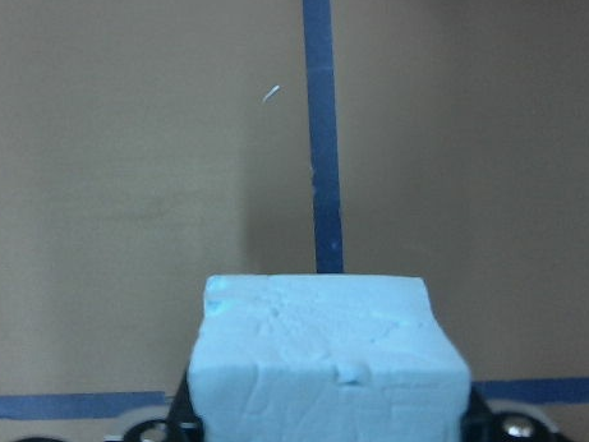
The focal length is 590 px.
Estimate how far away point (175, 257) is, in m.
0.219
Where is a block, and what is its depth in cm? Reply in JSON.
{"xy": [327, 368], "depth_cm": 12.4}
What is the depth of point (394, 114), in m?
0.212
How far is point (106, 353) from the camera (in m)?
0.223
